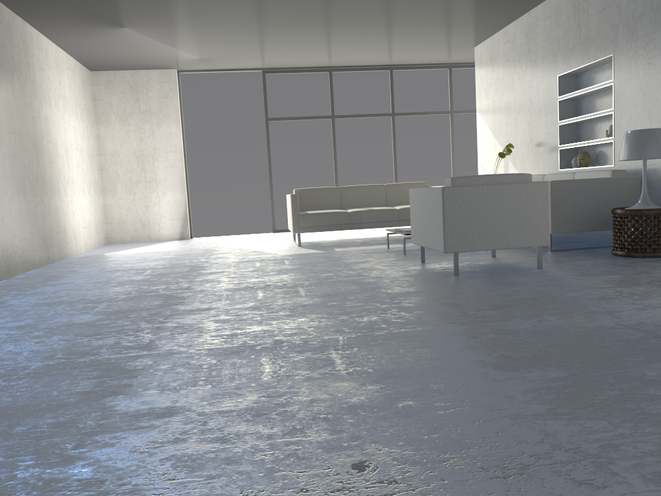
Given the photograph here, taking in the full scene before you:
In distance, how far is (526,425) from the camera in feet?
4.72

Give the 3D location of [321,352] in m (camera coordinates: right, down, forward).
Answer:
(-0.03, 0.40, 2.19)

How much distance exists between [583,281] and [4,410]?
2976 mm

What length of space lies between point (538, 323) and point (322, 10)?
4.65 metres

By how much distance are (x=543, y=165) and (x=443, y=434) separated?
5594 millimetres

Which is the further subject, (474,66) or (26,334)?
(474,66)

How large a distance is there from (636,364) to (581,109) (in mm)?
4797

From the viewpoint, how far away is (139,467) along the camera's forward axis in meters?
1.33

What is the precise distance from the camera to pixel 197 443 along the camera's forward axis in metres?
1.44

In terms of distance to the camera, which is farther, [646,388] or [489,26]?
[489,26]

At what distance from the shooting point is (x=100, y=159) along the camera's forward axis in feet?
27.4

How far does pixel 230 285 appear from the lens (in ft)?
13.0

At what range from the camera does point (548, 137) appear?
626cm

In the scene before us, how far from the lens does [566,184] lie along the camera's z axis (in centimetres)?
469

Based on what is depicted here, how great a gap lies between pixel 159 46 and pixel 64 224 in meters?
2.47

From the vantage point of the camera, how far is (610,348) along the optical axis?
2.03 meters

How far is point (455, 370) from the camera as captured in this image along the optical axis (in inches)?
74.4

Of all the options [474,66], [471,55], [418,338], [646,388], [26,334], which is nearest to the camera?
[646,388]

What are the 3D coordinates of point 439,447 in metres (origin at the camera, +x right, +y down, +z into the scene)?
(0.25, 0.47, 1.34)

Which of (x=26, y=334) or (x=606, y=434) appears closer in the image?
(x=606, y=434)

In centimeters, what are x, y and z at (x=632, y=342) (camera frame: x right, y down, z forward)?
(110, 35, 209)

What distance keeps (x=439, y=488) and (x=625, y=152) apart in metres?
3.81

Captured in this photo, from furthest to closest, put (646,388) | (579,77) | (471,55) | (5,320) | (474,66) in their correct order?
1. (474,66)
2. (471,55)
3. (579,77)
4. (5,320)
5. (646,388)
